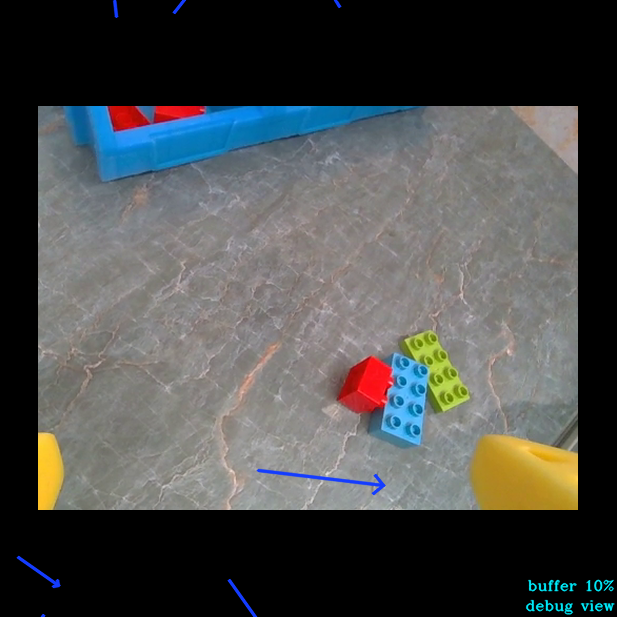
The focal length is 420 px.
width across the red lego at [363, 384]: 33mm
